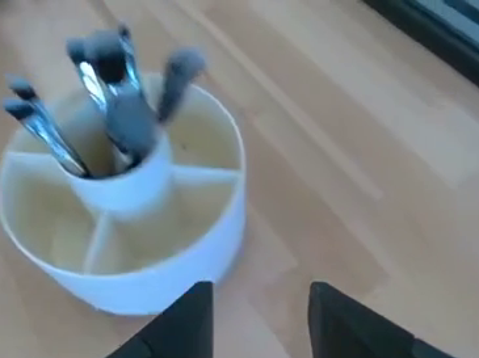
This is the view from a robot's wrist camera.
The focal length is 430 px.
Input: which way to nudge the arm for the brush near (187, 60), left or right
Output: left
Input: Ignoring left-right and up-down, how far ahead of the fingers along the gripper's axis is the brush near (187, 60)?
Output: 121 millimetres from the fingertips.
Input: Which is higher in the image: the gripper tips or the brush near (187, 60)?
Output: The brush near (187, 60) is higher in the image.
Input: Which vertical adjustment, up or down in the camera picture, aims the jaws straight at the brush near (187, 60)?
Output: Shift up.
